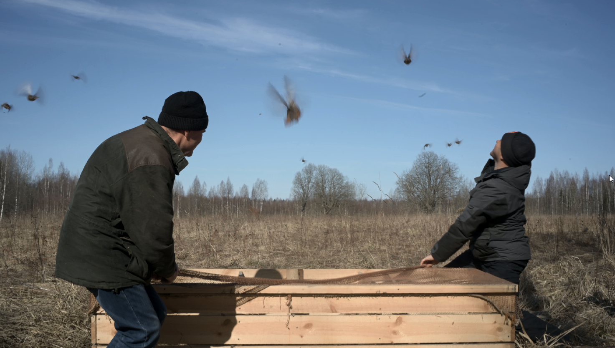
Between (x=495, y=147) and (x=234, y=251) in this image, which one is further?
(x=234, y=251)

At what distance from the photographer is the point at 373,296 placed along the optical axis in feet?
8.13

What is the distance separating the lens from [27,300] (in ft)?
13.7

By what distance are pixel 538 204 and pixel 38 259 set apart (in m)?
43.6

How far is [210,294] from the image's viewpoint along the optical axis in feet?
8.03

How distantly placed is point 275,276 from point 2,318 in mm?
2465

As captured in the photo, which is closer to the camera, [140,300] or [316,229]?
[140,300]

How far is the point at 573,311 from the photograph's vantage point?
426 cm

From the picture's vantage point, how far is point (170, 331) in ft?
7.98

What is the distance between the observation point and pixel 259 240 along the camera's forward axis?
9.43 m

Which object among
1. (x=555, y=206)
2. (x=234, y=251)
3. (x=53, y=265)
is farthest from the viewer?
(x=555, y=206)

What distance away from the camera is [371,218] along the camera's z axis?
1096cm

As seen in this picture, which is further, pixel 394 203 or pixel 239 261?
pixel 394 203

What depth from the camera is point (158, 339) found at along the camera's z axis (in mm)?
2034

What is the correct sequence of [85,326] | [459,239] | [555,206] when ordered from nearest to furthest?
[459,239]
[85,326]
[555,206]

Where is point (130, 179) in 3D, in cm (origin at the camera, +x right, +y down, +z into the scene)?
(-79, 2, 182)

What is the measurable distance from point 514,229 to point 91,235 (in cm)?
271

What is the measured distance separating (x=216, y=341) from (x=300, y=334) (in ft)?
1.63

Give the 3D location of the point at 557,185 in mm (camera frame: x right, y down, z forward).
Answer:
(32690, 1579, 54807)

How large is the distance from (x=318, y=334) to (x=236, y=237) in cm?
705

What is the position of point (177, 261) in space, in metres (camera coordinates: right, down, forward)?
(-2.25, 1.51, 7.07)

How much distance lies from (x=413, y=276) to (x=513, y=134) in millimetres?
1273

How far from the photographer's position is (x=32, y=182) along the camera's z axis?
42.9 meters
